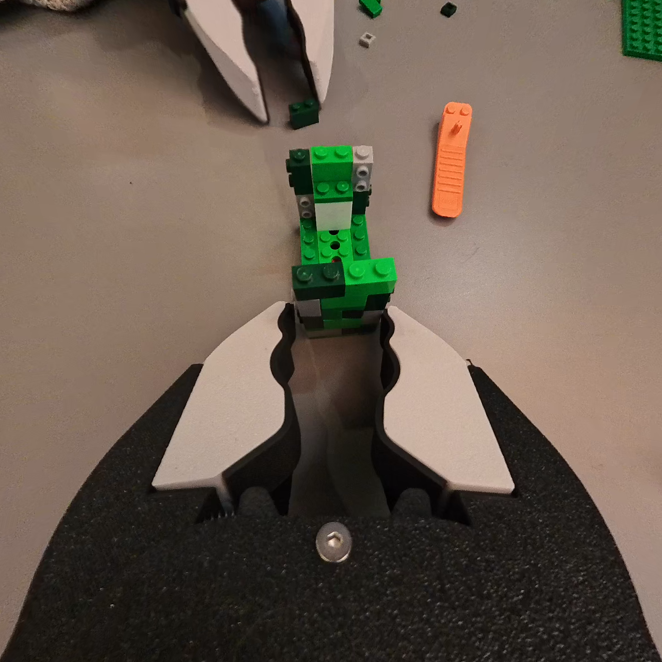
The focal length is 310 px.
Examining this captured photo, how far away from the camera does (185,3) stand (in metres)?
0.152

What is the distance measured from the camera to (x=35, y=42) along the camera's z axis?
20.7 cm

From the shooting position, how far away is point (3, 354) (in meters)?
0.147

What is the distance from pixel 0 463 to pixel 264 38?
0.925 feet

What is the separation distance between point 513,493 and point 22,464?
18.5 cm

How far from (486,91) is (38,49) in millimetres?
293

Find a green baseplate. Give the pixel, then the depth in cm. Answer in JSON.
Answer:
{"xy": [649, 26], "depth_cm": 20.3}

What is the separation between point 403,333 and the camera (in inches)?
4.20

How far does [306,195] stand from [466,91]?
147mm

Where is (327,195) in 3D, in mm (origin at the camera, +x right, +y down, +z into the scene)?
(-1, -54, 122)

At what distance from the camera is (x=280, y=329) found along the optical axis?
0.357 ft

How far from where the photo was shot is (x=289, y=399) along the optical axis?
0.265 feet

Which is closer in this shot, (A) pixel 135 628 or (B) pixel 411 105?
(A) pixel 135 628

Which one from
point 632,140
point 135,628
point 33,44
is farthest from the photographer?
point 33,44

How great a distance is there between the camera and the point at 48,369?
0.477 ft

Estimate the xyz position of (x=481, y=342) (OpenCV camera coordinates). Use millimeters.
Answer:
(73, 5, 147)

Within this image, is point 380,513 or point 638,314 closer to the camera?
point 380,513

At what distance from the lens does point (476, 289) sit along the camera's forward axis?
0.507ft
